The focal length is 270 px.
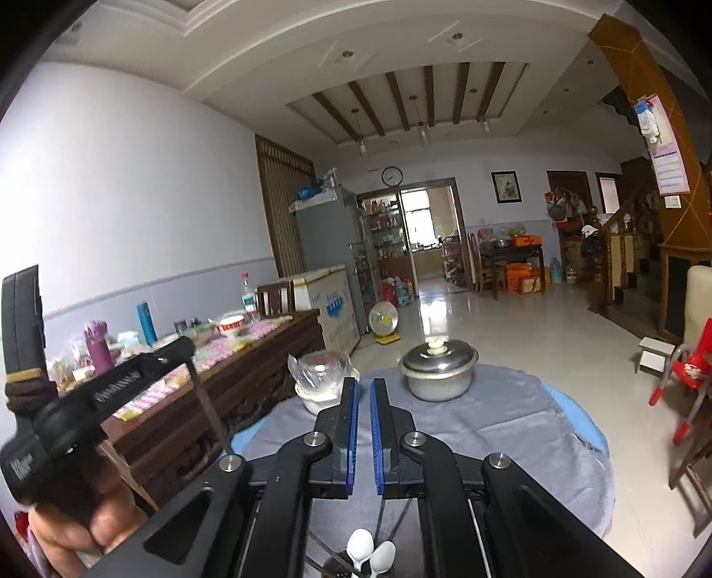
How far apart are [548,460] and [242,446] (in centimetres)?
70.5

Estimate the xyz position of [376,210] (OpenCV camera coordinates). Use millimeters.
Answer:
(286, -1906, 4829)

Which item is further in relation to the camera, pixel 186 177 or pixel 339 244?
pixel 339 244

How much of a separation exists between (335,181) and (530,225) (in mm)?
3472

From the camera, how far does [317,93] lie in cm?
215.5

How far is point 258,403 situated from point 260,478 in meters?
0.789

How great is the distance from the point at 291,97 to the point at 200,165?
1.176 meters

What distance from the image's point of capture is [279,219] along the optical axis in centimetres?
290.3

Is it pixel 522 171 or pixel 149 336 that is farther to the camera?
pixel 522 171

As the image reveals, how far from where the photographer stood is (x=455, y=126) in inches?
131.42

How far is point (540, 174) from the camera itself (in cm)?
371.1

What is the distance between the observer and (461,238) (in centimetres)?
452.4

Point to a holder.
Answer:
(338,561)

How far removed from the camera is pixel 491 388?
2.207 ft

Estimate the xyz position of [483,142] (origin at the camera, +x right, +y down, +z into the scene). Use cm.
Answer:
(220.1, -306.3, 382.7)

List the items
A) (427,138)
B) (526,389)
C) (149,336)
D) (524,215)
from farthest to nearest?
(524,215) > (427,138) > (149,336) > (526,389)

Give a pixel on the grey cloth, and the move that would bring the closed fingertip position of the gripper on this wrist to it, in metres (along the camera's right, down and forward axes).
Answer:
(512,427), offset (0.334, 0.215, 0.370)

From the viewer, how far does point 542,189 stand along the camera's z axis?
3.784 meters

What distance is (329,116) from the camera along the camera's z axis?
9.144 feet
